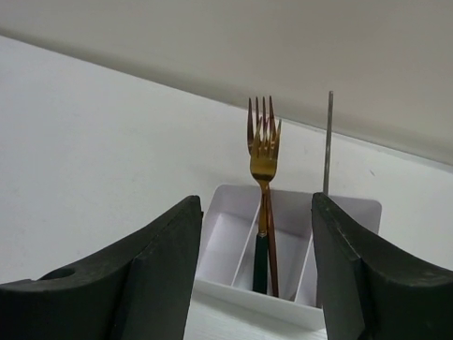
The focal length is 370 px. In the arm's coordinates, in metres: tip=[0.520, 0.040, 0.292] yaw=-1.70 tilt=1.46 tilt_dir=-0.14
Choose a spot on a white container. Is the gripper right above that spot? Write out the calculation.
White container: pixel (226, 249)
Going straight down, the gripper lands at: (239, 319)
Gap right in the image ≈ -0.017 m
Gap up in the image ≈ 0.068 m
Image right, in the arm's axes = (cos(yaw), sin(yaw)) = (cos(-1.70), sin(-1.70)) = (-0.129, -0.992)
Image up, in the arm's axes = (-sin(yaw), cos(yaw)) = (0.992, -0.129)
Move = gap right · image right + gap up · image up = -0.017 · (-0.129, -0.992) + 0.068 · (0.992, -0.129) = (0.070, 0.008) m
Target = tip + move = (0.520, 0.040) + (0.070, 0.008) = (0.590, 0.048) m
Length of the move = √(0.070² + 0.008²) = 0.070 m
Lined up (within 0.02 m)? 0.070 ≥ 0.02, so no
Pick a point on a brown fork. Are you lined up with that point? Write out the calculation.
Brown fork: pixel (262, 123)
Going straight down, the gripper lands at: (239, 319)
Gap right in the image ≈ 0.010 m
Gap up in the image ≈ 0.135 m
Image right, in the arm's axes = (cos(yaw), sin(yaw)) = (cos(-1.70), sin(-1.70)) = (-0.129, -0.992)
Image up, in the arm's axes = (-sin(yaw), cos(yaw)) = (0.992, -0.129)
Move = gap right · image right + gap up · image up = 0.010 · (-0.129, -0.992) + 0.135 · (0.992, -0.129) = (0.133, -0.027) m
Target = tip + move = (0.520, 0.040) + (0.133, -0.027) = (0.653, 0.013) m
Length of the move = √(0.133² + (-0.027)²) = 0.136 m
Lined up (within 0.02 m)? 0.136 ≥ 0.02, so no
